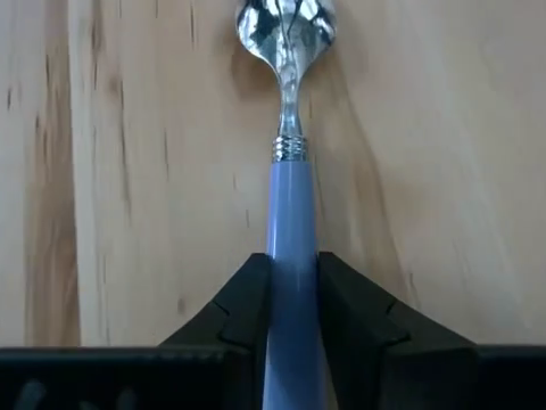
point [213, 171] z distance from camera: 4.6 inches
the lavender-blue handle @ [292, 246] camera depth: 3.9 inches
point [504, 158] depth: 4.6 inches
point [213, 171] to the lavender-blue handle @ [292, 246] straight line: 1.4 inches
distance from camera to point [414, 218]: 4.4 inches
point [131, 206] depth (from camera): 4.4 inches
